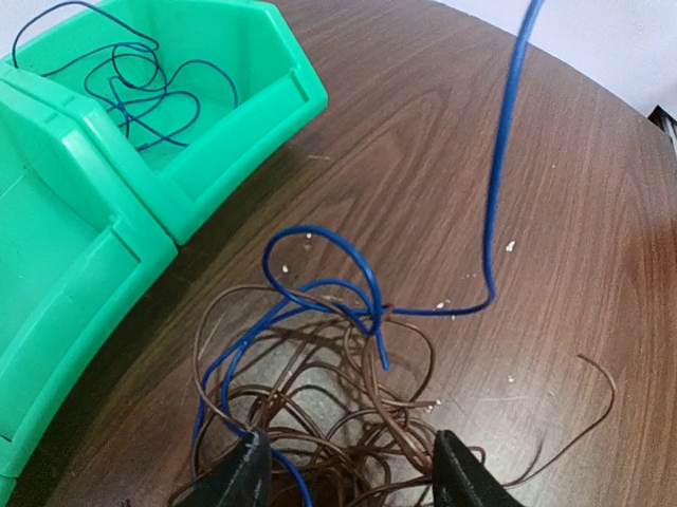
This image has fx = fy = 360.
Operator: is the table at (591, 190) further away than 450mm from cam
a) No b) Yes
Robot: a
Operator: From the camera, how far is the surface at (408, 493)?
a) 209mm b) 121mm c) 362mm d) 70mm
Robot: b
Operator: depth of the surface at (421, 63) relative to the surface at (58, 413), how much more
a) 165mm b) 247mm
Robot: a
